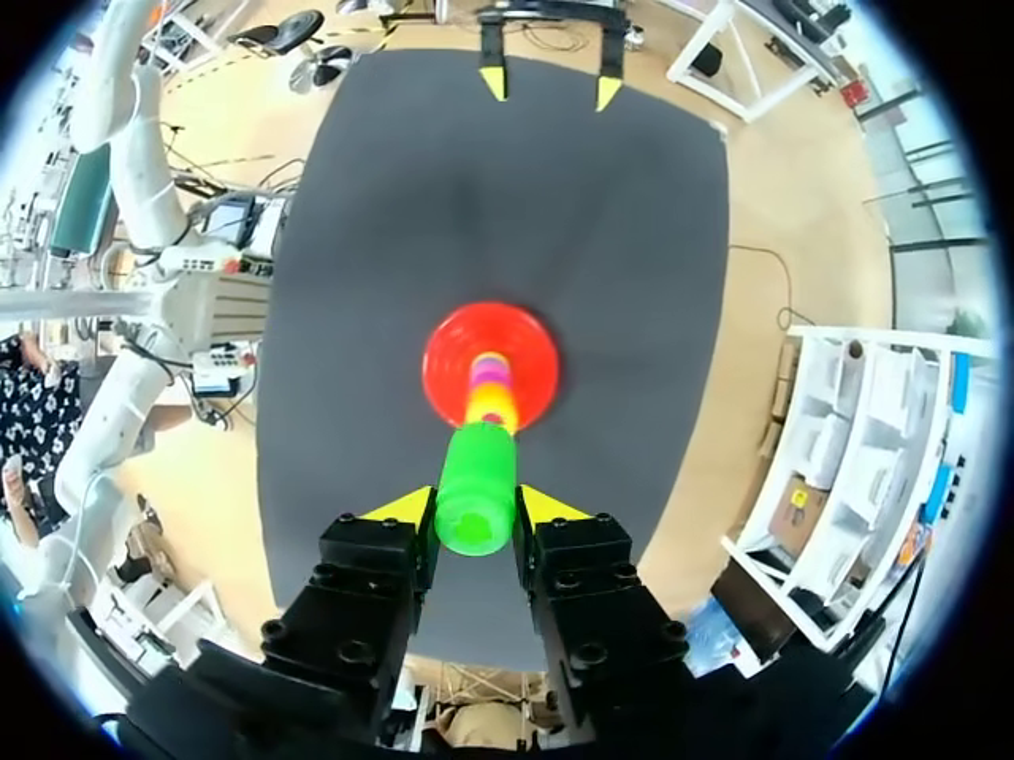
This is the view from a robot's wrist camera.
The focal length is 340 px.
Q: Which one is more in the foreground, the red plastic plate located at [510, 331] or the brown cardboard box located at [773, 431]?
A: Weighing the red plastic plate located at [510, 331] against the brown cardboard box located at [773, 431] for camera distance, the nearer is the red plastic plate.
